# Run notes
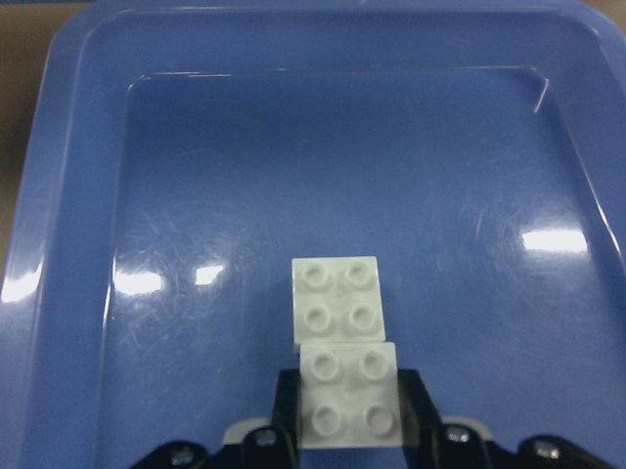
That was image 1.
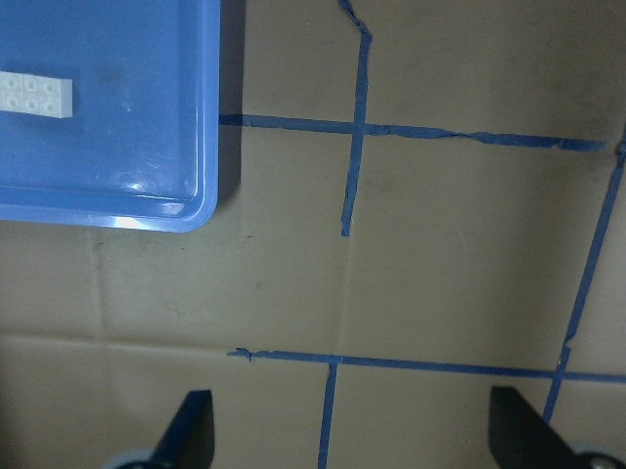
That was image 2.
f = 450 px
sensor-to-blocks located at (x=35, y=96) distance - 38.4 centimeters
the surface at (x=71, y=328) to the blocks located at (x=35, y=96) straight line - 23.7 centimeters
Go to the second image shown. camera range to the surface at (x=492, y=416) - 14.3 centimeters
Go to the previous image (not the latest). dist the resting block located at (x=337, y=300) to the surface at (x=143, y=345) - 7.6 centimeters
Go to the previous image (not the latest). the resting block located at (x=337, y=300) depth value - 16.3 centimeters
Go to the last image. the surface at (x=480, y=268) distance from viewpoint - 44.2 centimeters
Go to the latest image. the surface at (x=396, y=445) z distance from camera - 51.2 centimeters
